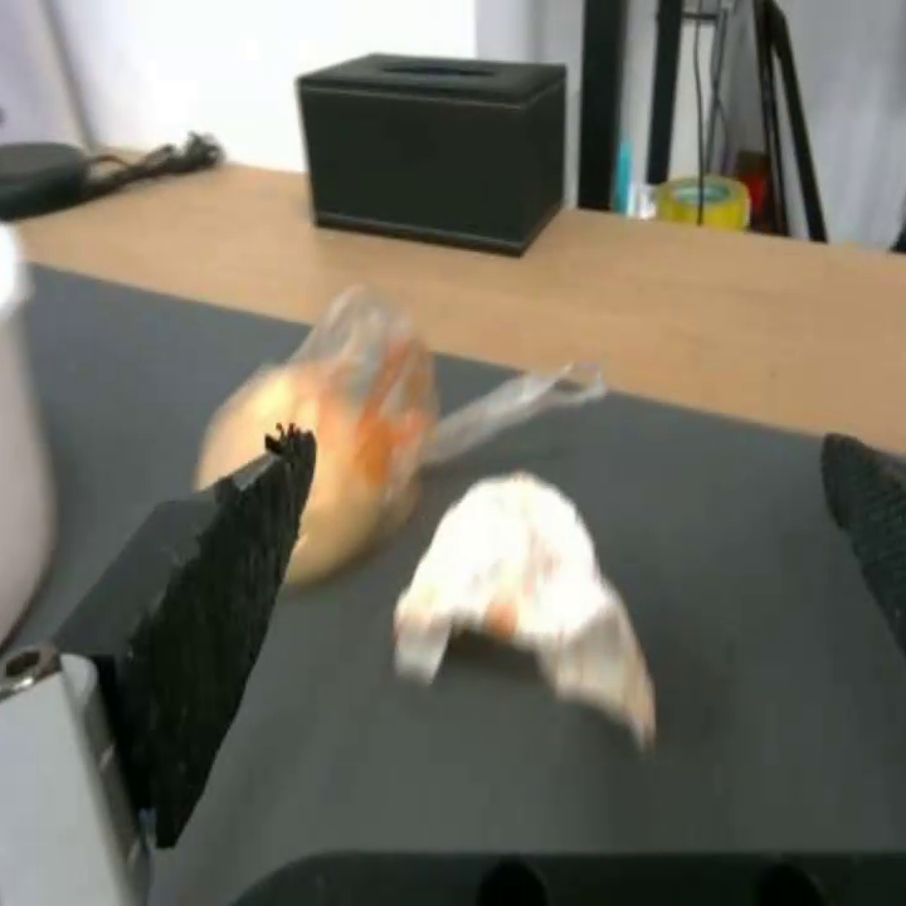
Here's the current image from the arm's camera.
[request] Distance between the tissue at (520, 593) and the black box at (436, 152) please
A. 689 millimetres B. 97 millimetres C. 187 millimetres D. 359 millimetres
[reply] D. 359 millimetres
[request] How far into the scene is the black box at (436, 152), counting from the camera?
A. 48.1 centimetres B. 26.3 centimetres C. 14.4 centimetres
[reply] A. 48.1 centimetres
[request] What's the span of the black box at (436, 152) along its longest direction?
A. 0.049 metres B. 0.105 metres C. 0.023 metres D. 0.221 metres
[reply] D. 0.221 metres
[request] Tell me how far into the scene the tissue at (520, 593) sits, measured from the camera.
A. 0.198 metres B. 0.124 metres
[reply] A. 0.198 metres
